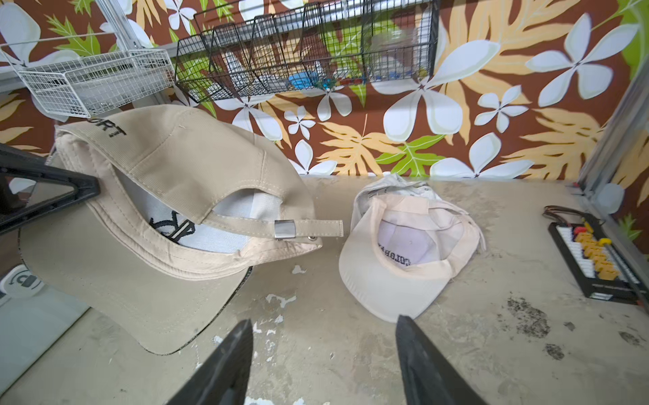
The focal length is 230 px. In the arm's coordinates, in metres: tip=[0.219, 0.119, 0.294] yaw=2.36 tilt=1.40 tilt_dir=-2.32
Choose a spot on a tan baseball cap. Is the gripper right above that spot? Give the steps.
Tan baseball cap: pixel (169, 168)
Spot straight below the gripper: below the picture
Error right in the picture ≈ -0.135 m
Error up in the picture ≈ 0.131 m
Picture right, in the arm's axes = (cos(yaw), sin(yaw)) = (cos(2.36), sin(2.36)) = (-0.710, 0.704)
Picture up, in the arm's axes = (-sin(yaw), cos(yaw)) = (-0.704, -0.710)
Move = error right × picture right + error up × picture up = -0.135 × (-0.710, 0.704) + 0.131 × (-0.704, -0.710) = (0.004, -0.188) m
New position = tip + move = (0.219, 0.119) + (0.004, -0.188) = (0.223, -0.069) m
Distance to move = √(0.004² + (-0.188)²) = 0.188 m
Lined up (within 0.02 m)? 0.188 ≥ 0.02, so no
